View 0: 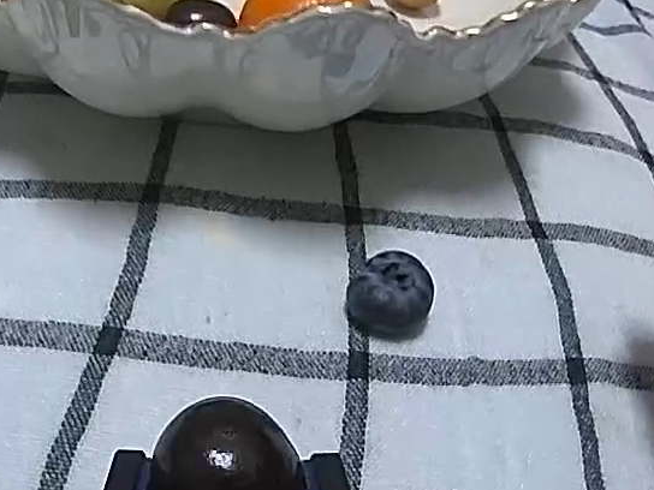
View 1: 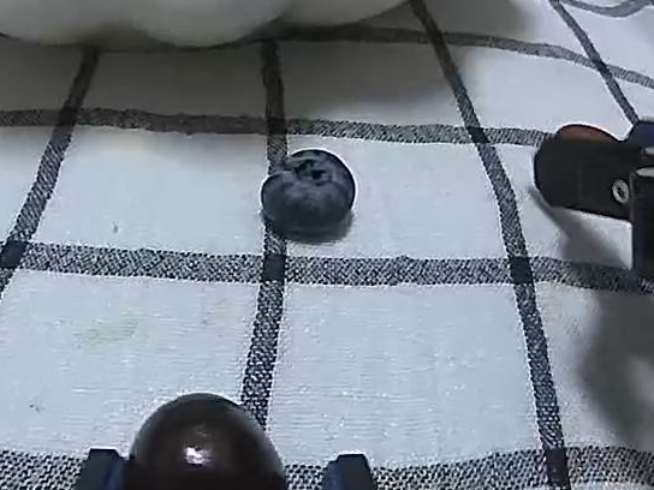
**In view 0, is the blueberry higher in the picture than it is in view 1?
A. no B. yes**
A.

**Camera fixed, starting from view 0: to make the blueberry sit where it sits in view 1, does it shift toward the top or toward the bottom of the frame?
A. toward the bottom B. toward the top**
B.

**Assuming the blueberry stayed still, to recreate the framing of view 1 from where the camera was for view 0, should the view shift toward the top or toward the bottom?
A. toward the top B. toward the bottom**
B.

